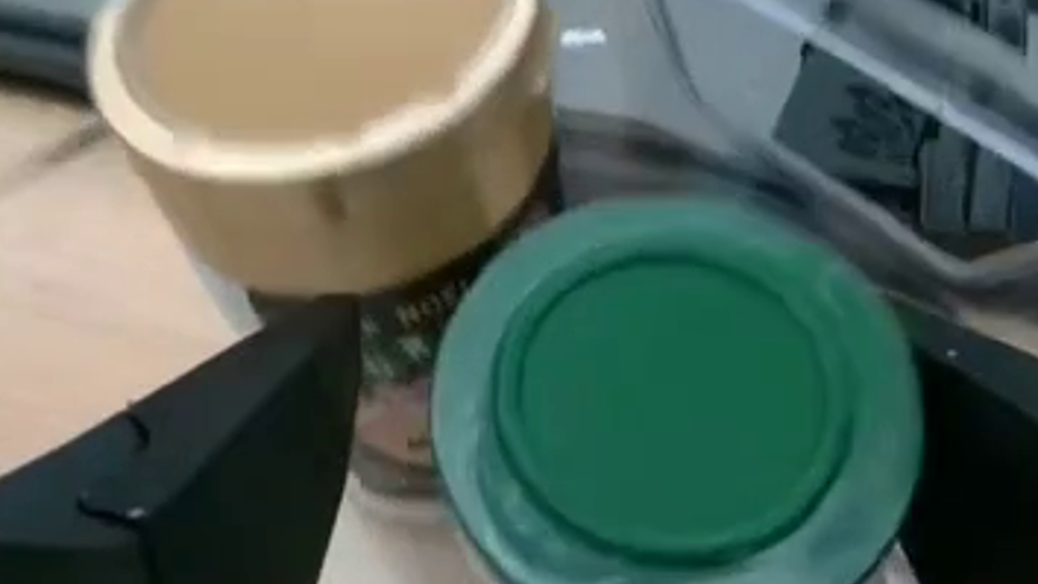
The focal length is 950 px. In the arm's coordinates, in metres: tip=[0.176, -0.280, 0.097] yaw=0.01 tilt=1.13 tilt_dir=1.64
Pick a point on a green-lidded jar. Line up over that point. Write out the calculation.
Green-lidded jar: pixel (672, 426)
Where the gripper would land: (597, 326)
Offset right in the image ~ 0.006 m
Offset up in the image ~ -0.021 m
Image right, in the arm's axes = (cos(yaw), sin(yaw)) = (cos(0.01), sin(0.01)) = (1.000, 0.010)
Image up, in the arm's axes = (-sin(yaw), cos(yaw)) = (-0.010, 1.000)
Move = offset right * image right + offset up * image up = 0.006 * (1.000, 0.010) + (-0.021) * (-0.010, 1.000) = (0.006, -0.021) m
Goal = tip + move = (0.176, -0.280) + (0.006, -0.021) = (0.182, -0.301) m
Length of the move = sqrt(0.006**2 + (-0.021)**2) = 0.022 m
Lined up before the move (within 0.02 m)? 0.022 >= 0.02, so no
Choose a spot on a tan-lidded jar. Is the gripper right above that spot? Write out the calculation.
Tan-lidded jar: pixel (332, 45)
Where the gripper would land: (597, 326)
Offset right in the image ~ -0.029 m
Offset up in the image ~ 0.028 m
Image right, in the arm's axes = (cos(yaw), sin(yaw)) = (cos(0.01), sin(0.01)) = (1.000, 0.010)
Image up, in the arm's axes = (-sin(yaw), cos(yaw)) = (-0.010, 1.000)
Move = offset right * image right + offset up * image up = -0.029 * (1.000, 0.010) + 0.028 * (-0.010, 1.000) = (-0.029, 0.028) m
Goal = tip + move = (0.176, -0.280) + (-0.029, 0.028) = (0.147, -0.252) m
Length of the move = sqrt((-0.029)**2 + 0.028**2) = 0.040 m
Lined up (within 0.02 m)? 0.040 >= 0.02, so no
